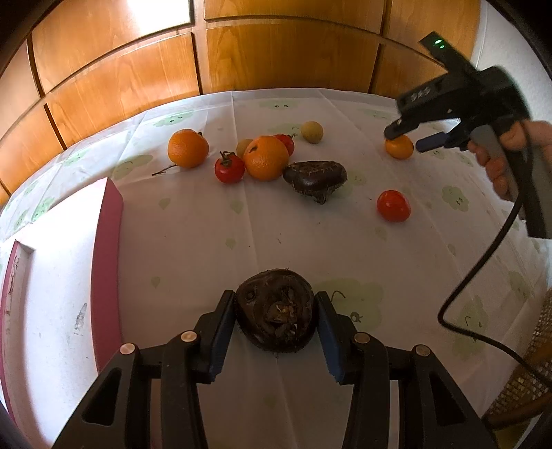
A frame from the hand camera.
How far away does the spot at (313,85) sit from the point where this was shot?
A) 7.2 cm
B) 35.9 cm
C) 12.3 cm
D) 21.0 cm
B
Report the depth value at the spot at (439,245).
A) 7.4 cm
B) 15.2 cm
B
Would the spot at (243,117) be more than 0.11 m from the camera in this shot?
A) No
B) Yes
B
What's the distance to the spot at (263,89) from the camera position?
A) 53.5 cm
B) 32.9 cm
B
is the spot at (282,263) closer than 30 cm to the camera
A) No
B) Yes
B
